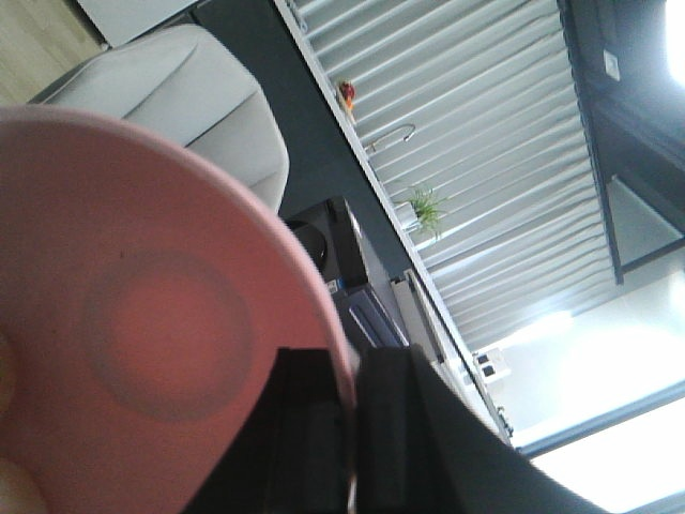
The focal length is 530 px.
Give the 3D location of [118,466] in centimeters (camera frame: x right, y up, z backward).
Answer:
(-6.8, -6.8, -16.3)

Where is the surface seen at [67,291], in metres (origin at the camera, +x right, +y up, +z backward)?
(-0.082, -0.014, -0.160)

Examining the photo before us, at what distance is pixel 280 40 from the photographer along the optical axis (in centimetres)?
308.1

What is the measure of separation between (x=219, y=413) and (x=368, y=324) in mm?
1741

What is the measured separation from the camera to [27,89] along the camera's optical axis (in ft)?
6.555

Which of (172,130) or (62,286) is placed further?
(172,130)

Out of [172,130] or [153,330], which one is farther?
[172,130]

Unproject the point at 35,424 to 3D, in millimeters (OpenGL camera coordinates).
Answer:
(-93, -55, -163)

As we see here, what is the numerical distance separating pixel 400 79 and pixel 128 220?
385.6 cm

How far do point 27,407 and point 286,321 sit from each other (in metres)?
0.088

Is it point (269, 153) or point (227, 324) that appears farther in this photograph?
point (269, 153)

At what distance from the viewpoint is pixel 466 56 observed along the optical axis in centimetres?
377.1

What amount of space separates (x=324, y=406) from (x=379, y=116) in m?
3.936

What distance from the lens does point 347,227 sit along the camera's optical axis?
2.080 meters

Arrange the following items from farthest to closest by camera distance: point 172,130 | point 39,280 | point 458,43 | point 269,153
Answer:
1. point 458,43
2. point 269,153
3. point 172,130
4. point 39,280

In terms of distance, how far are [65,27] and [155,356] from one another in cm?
286.2

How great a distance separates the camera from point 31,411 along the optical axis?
163 millimetres

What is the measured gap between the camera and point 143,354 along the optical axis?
16.5 cm

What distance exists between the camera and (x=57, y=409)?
0.165 metres

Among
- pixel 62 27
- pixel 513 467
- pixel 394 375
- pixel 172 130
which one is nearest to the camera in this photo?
pixel 513 467

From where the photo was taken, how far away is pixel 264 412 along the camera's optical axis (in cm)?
9.1

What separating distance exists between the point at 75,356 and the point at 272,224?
95 millimetres

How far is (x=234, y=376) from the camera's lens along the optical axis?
16.0 centimetres
